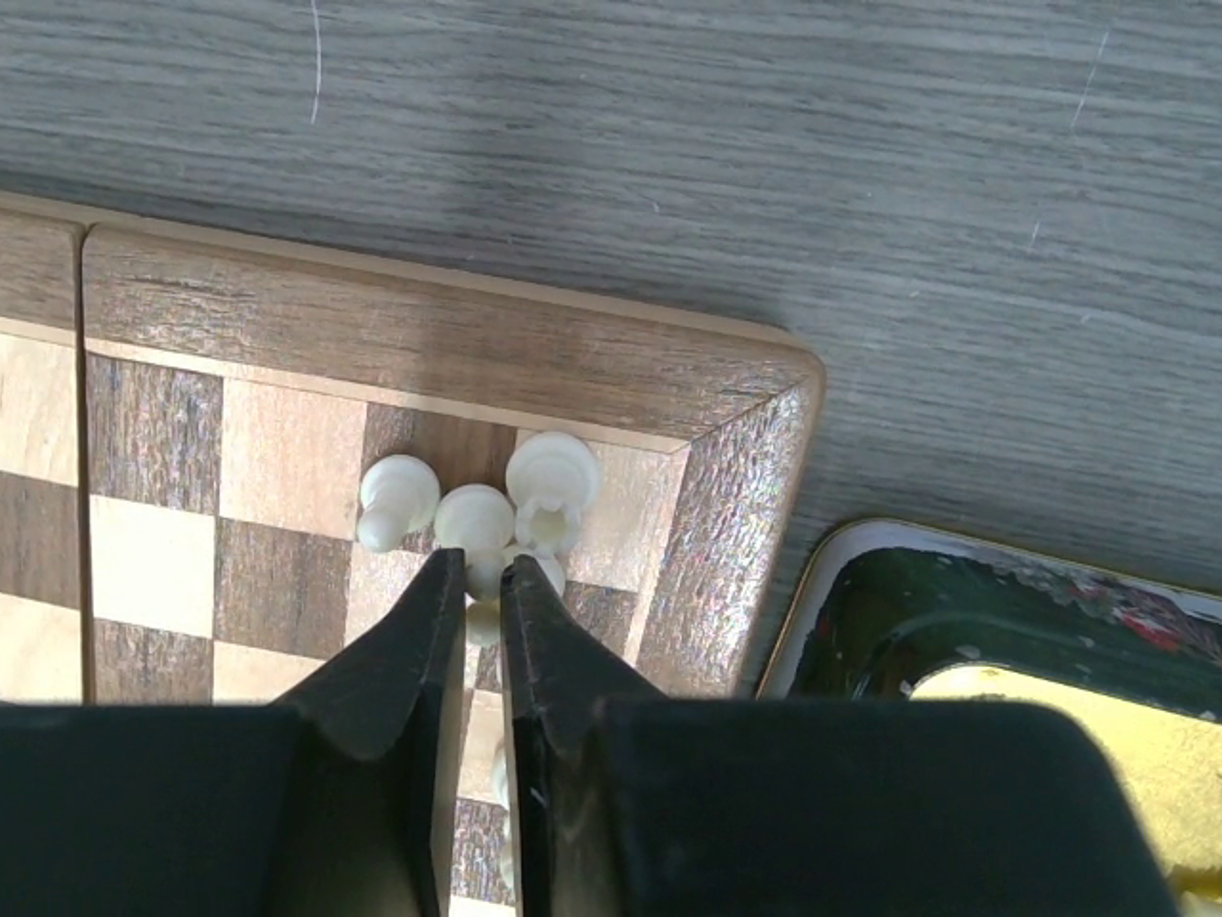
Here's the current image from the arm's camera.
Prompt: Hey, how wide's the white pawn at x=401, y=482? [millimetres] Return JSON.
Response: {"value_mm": 15}

